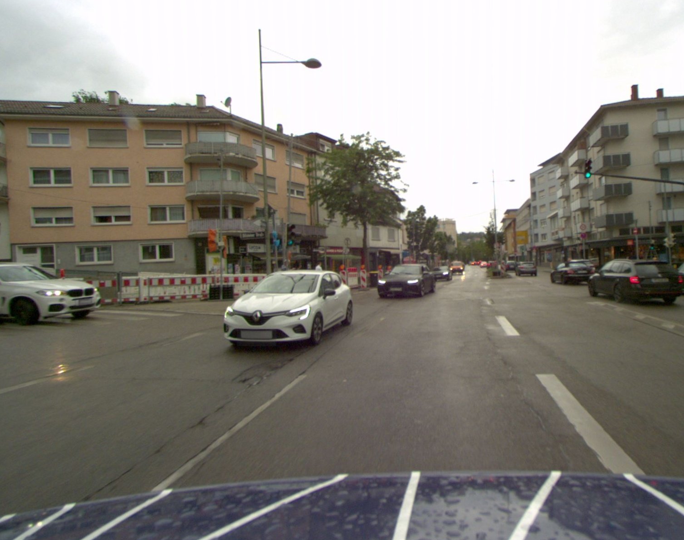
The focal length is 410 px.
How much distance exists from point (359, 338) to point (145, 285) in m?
12.2

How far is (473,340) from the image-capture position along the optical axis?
26.7ft

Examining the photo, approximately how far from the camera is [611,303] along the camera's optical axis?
1252 cm

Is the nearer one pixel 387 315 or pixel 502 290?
pixel 387 315

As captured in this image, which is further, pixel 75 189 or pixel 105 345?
pixel 75 189

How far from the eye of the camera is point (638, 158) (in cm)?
3491

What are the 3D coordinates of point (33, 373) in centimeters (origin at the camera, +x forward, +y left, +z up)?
(798, 494, -170)

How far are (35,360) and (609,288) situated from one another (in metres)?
15.5

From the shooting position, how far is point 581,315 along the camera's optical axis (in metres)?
10.5

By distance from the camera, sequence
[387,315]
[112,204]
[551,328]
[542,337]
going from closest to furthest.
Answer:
[542,337], [551,328], [387,315], [112,204]

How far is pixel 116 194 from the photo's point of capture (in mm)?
32818

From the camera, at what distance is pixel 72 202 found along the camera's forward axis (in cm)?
3278

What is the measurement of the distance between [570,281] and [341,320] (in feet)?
56.8

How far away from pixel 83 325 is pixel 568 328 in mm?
13237

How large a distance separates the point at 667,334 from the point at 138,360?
10.3m

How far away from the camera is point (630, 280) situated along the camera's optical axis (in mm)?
11422

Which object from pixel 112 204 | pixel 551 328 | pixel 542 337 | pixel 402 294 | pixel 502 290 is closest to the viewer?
pixel 542 337

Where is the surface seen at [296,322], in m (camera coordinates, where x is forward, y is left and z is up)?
(7.89, 0.72, -0.96)

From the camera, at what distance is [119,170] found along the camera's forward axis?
33279mm

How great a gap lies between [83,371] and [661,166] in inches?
1777

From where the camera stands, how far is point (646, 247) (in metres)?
35.5

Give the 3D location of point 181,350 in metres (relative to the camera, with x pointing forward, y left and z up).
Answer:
(9.04, 3.04, -1.61)

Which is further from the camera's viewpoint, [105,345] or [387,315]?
[387,315]
